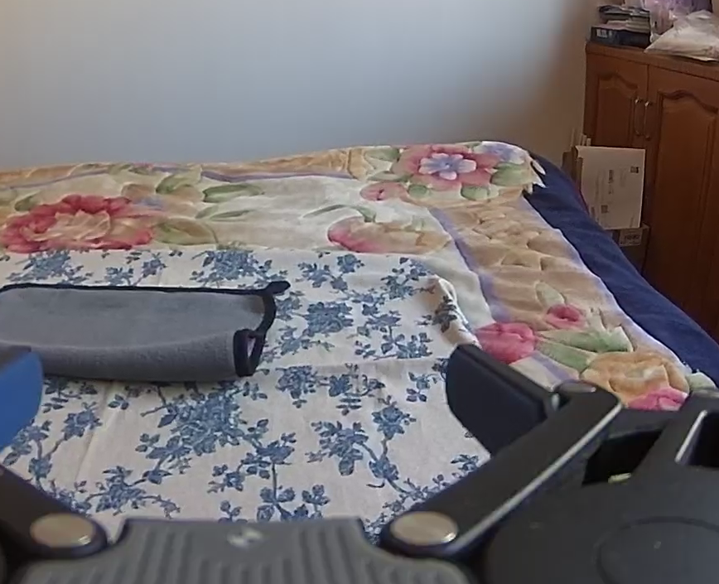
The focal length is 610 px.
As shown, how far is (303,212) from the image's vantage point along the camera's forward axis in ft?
3.07

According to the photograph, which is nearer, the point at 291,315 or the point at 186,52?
the point at 291,315

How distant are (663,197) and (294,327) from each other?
4.258 feet

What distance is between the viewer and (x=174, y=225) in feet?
2.93

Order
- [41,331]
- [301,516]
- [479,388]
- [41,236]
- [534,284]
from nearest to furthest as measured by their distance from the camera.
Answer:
[479,388], [301,516], [41,331], [534,284], [41,236]

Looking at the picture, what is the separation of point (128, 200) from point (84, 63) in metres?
1.03

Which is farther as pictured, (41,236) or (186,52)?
(186,52)

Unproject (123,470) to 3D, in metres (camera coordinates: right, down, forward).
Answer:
(-0.151, 0.122, 0.374)

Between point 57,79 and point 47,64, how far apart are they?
2.49 inches

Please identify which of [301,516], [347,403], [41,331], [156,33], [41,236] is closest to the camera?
[301,516]

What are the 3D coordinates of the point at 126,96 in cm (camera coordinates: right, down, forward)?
(-72.3, -60.9, 175.1)

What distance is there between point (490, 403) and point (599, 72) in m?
1.95

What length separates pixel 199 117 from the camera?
1.80 metres

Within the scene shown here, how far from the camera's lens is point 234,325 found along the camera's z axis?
21.64 inches

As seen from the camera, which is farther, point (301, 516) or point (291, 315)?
point (291, 315)

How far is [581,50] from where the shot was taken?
1.83 metres

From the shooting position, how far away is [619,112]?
5.507 ft

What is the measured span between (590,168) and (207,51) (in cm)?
120.2

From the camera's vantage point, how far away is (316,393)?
47.5cm

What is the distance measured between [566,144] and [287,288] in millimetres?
1603

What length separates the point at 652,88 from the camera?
58.16 inches

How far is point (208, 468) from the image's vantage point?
1.263 feet

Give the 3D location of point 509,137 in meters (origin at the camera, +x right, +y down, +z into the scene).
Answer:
(0.504, -0.489, 1.928)
